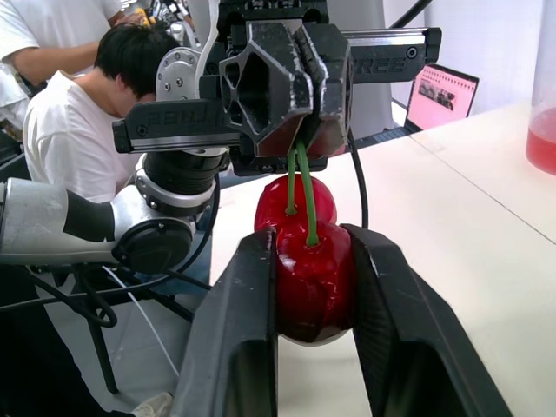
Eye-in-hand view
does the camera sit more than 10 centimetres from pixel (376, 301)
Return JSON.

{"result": false}

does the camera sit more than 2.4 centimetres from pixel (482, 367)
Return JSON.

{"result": true}

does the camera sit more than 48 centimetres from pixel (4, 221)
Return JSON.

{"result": false}

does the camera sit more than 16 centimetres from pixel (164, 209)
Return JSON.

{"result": true}

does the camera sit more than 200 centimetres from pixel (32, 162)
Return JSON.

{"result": false}

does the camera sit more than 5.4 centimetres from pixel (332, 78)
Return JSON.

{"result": true}

